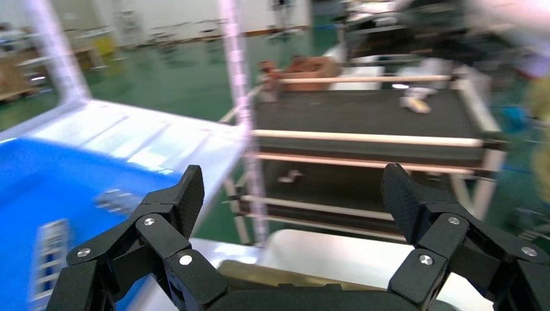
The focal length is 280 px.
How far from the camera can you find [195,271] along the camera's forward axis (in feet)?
0.268

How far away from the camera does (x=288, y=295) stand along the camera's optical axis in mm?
70

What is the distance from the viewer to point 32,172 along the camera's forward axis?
0.513 metres

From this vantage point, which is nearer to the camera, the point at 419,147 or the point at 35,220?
the point at 35,220

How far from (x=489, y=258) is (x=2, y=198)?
24.98 inches

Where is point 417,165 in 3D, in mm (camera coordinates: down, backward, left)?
(26, -1112, -560)

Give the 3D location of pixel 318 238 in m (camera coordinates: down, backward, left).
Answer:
(0.230, -0.819, -0.123)

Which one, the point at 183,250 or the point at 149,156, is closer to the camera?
the point at 183,250

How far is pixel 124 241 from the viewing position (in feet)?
0.335

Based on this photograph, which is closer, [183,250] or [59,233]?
[183,250]

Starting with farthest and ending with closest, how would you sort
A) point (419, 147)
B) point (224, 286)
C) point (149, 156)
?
point (419, 147), point (149, 156), point (224, 286)

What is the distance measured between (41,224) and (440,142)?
1166 millimetres

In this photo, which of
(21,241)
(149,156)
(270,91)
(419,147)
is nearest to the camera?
(21,241)

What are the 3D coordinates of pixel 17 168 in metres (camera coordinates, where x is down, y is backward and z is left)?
(0.018, -0.495, 0.457)

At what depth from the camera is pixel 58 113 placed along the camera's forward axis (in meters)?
0.717

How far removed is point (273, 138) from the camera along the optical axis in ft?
4.309

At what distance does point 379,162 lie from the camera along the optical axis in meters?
1.171

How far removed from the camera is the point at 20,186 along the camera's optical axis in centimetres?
48.5

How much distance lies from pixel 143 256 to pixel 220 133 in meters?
0.600

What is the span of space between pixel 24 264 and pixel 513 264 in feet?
1.670

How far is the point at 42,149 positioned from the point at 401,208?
59.4 cm

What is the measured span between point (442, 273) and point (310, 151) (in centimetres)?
119.7

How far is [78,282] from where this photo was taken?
7.9cm
